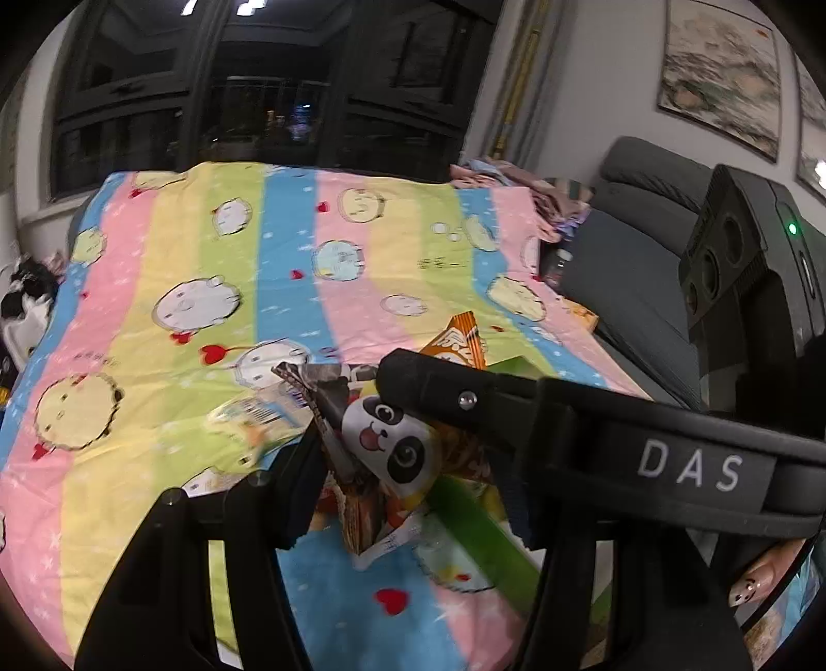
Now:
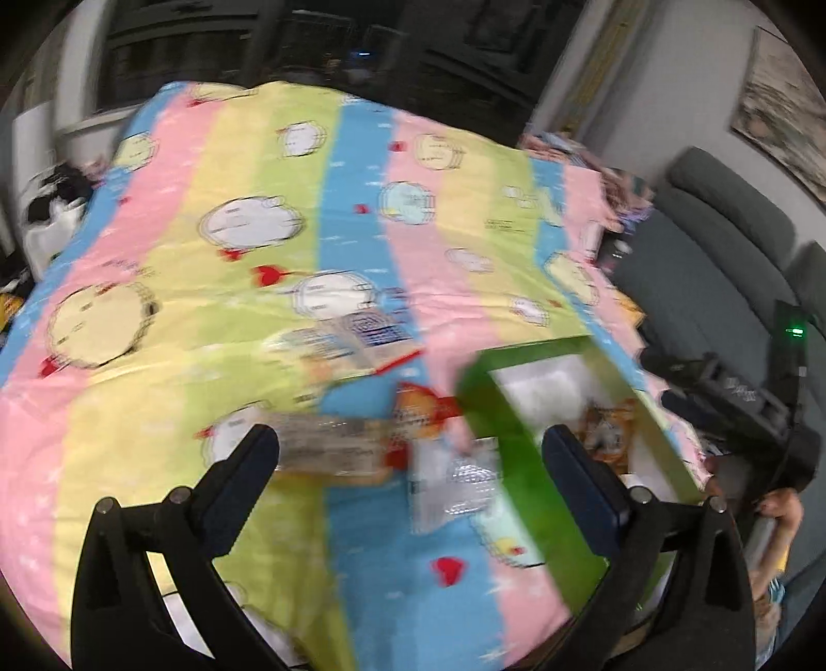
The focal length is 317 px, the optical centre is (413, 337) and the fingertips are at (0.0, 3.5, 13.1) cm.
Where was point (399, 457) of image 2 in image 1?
[331, 501]
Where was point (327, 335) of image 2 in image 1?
[265, 402]
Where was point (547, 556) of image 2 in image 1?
[495, 580]
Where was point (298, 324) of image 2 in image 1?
[240, 395]
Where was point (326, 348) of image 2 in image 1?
[262, 414]
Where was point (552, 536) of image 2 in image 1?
[498, 560]
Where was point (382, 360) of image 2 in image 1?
[312, 418]
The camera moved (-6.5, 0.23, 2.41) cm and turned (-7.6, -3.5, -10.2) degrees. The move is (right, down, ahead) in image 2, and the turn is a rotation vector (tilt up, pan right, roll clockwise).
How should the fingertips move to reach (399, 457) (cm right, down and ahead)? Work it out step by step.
Same point in image 1: (331, 501)
Lens distortion: too large to triangulate
Depth by eye ≈ 22.8 cm
Right of the camera ≈ -1.0 cm
Down from the camera ≈ 9.1 cm
From the fingertips = (right, down, depth) − fingertips = (-1.0, 9.1, 22.8) − (0.0, 3.5, 13.1) = (-1.0, 5.6, 9.7) cm
Between the fingers? no
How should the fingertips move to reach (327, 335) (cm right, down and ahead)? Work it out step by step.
Same point in image 1: (265, 402)
Lens distortion: too large to triangulate
Depth by eye ≈ 29.3 cm
Right of the camera ≈ -8.2 cm
Down from the camera ≈ -0.2 cm
From the fingertips = (right, down, depth) − fingertips = (-8.2, -0.2, 29.3) − (0.0, 3.5, 13.1) = (-8.2, -3.7, 16.2) cm
Between the fingers? no
